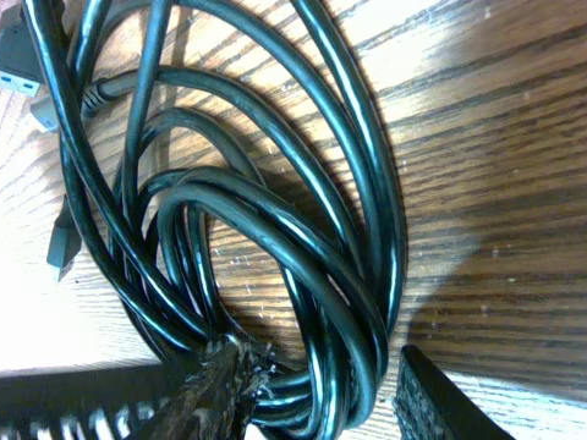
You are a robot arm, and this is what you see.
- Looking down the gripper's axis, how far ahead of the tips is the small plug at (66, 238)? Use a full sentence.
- Only counting the approach direction, the small plug at (66, 238) is forward of the fingertip plane by 0.079 m.
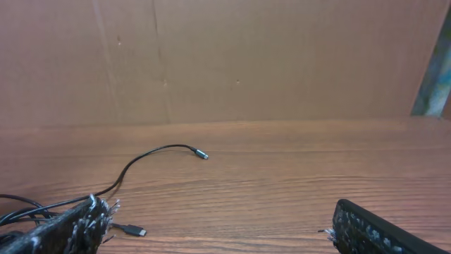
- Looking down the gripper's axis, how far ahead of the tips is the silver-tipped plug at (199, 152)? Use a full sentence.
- Only counting the approach direction, the silver-tipped plug at (199, 152) is forward of the fingertip plane by 0.338 m.
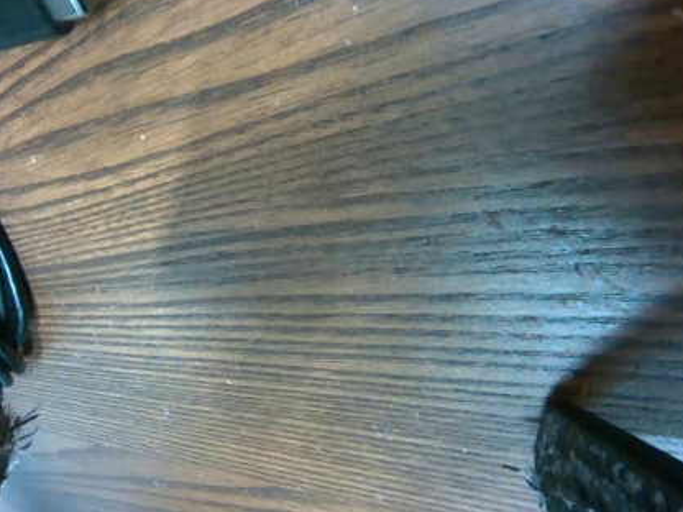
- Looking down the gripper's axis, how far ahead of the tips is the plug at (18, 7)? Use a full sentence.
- Only counting the approach direction, the plug at (18, 7) is forward of the fingertip plane by 0.030 m.
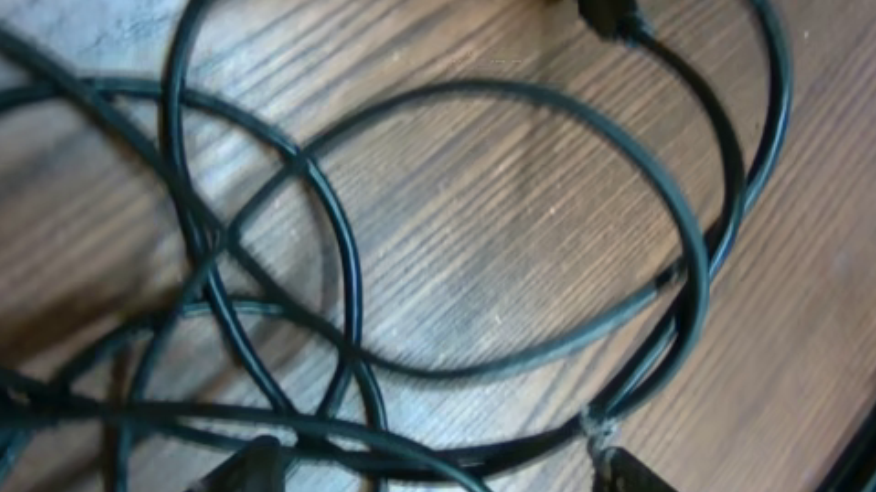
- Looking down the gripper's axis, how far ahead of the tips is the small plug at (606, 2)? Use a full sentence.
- Only counting the approach direction, the small plug at (606, 2) is forward of the fingertip plane by 0.129 m.
